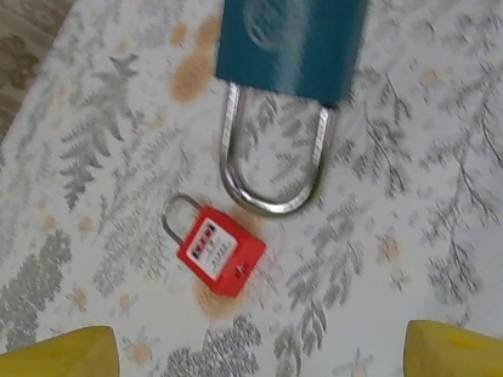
[request] If the rule is 'grab the small red padlock near [221, 252] unless it is closer to the camera than the small dark teal padlock near [290, 32]', should the small red padlock near [221, 252] be grabbed?
a) yes b) no
[reply] a)
[request] If a printer prints this photo starting from its top edge, which of the small dark teal padlock near [290, 32] or the small red padlock near [221, 252] gets printed first?
a) the small dark teal padlock b) the small red padlock
[reply] a)
